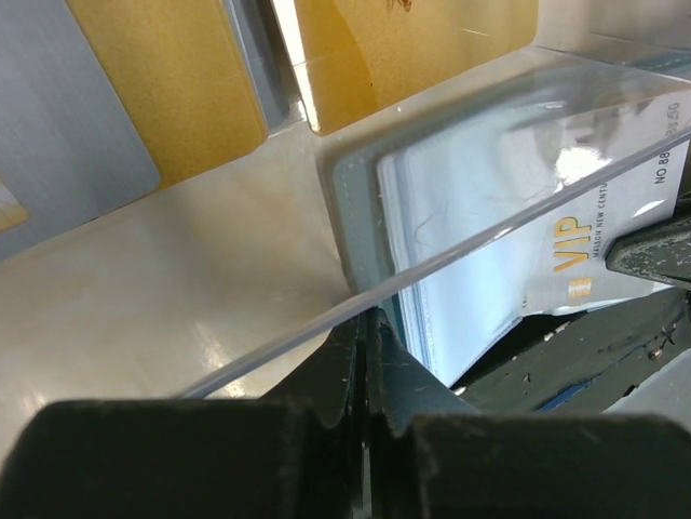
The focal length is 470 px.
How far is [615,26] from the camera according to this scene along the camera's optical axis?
5.71 inches

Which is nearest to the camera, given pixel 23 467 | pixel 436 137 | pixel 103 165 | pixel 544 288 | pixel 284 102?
pixel 23 467

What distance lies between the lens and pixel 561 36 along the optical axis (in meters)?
0.138

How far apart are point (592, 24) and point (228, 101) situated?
119mm

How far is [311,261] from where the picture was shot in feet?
0.437

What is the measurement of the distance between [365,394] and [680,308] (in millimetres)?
291

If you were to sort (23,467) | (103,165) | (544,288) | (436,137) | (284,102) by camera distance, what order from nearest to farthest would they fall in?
(23,467) → (103,165) → (284,102) → (436,137) → (544,288)

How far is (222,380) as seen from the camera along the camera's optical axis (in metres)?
0.139

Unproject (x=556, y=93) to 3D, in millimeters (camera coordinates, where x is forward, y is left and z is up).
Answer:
(139, -65, 51)

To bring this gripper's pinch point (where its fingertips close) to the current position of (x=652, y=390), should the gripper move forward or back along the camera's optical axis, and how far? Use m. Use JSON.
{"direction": "forward", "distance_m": 0.193}

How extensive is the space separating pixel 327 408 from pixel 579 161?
115 millimetres

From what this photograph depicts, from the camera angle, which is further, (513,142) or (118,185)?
(513,142)

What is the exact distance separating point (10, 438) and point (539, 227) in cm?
16.0

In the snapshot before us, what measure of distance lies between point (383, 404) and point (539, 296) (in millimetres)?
116

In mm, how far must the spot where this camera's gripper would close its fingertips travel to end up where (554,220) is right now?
71

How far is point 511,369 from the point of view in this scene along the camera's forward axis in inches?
8.79

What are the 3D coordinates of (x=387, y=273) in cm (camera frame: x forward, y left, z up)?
(14.4, -1.3, -0.4)

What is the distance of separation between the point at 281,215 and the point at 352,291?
0.120 feet

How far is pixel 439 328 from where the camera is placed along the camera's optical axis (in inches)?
6.31

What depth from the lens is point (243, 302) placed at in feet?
0.424

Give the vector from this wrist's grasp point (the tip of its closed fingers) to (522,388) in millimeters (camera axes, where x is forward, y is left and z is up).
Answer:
(89, -85, -48)

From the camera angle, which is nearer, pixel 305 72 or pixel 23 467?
pixel 23 467

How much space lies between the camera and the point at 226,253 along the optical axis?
0.390ft

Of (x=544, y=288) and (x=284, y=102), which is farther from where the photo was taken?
(x=544, y=288)

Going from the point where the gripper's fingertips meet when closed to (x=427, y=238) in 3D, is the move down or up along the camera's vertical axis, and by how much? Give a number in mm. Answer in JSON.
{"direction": "up", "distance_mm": 26}

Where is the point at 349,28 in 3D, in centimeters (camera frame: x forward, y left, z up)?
(9.0, -0.1, 4.5)

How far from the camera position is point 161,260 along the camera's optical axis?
0.112 m
